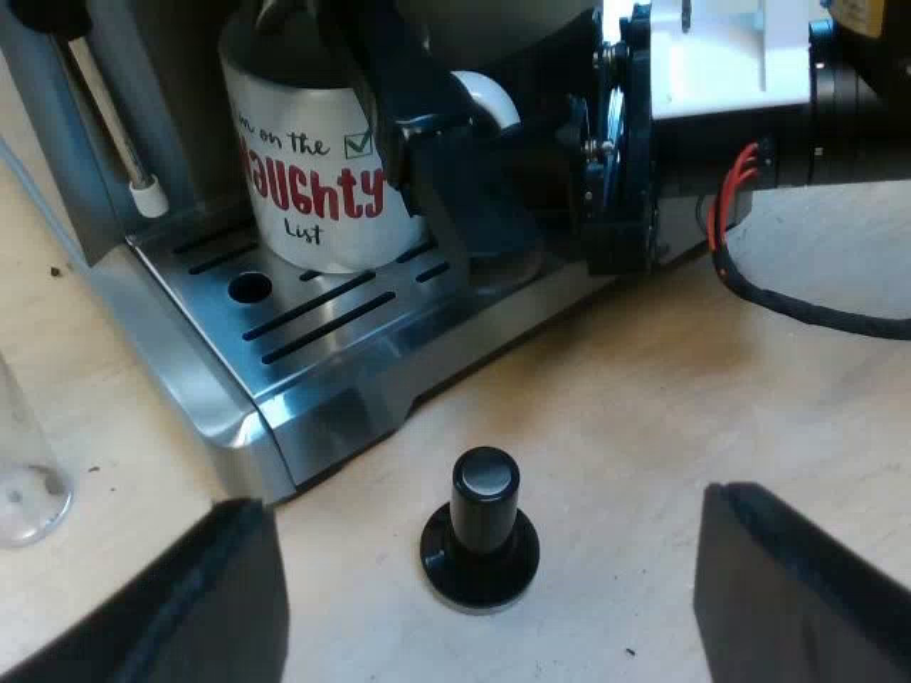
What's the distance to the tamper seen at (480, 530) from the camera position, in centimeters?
32

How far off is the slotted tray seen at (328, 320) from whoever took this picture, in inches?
14

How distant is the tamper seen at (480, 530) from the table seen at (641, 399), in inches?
5

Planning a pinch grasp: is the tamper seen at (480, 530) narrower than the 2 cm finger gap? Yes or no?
No.

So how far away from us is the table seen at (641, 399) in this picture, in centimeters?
42

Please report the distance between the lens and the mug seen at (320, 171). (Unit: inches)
13

